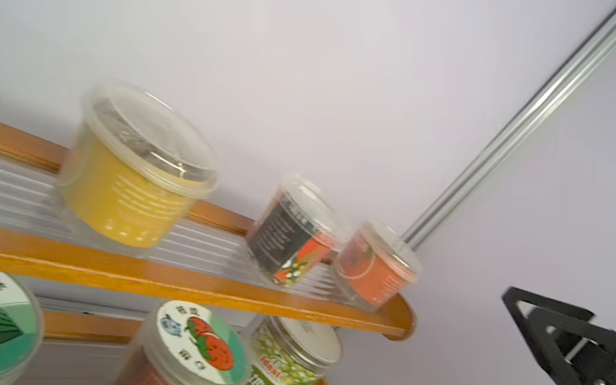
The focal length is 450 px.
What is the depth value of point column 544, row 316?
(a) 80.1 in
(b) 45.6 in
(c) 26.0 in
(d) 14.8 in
d
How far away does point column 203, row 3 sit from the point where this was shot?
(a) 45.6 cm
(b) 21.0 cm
a
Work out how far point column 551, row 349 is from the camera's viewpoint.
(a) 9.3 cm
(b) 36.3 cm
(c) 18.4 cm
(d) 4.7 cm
b
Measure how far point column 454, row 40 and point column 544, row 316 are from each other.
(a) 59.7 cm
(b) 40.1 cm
b
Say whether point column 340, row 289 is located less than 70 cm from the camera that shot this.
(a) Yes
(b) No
a
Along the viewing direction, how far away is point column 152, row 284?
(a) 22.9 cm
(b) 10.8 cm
a
